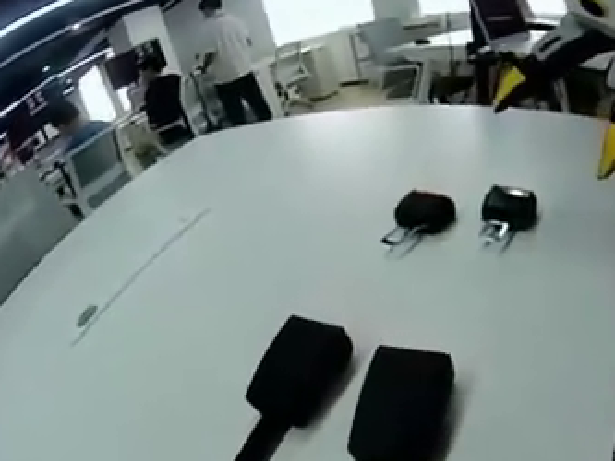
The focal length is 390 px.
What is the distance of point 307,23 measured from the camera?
14.105ft

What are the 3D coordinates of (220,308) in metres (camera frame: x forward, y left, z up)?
(0.367, 0.085, -0.072)

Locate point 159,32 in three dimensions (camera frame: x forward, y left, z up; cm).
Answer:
(359.7, 162.0, 219.3)

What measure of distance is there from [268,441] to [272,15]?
505.8cm

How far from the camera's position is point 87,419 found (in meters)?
0.304

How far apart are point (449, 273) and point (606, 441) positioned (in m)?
0.185

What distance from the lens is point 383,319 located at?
0.941 feet

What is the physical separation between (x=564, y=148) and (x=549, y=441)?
434 millimetres

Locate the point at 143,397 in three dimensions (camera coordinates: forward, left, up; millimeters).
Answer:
(302, 151, -136)

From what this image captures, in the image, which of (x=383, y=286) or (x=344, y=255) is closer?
(x=383, y=286)

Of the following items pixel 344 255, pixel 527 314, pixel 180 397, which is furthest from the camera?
pixel 344 255

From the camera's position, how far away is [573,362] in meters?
0.200

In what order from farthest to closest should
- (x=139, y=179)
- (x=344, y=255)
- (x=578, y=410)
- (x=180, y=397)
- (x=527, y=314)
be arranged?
(x=139, y=179) → (x=344, y=255) → (x=180, y=397) → (x=527, y=314) → (x=578, y=410)

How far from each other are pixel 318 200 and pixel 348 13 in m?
4.415

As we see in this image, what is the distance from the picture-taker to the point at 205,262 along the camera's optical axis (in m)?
0.451

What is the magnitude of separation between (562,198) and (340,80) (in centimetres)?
429.0

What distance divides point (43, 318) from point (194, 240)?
0.307 meters

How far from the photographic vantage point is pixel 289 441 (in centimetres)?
22.4

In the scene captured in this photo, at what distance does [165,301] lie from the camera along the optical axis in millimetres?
415

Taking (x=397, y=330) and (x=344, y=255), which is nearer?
(x=397, y=330)

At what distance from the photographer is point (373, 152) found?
0.575 m

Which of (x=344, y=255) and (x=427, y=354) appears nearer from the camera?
(x=427, y=354)

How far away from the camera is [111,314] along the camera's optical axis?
0.440 meters
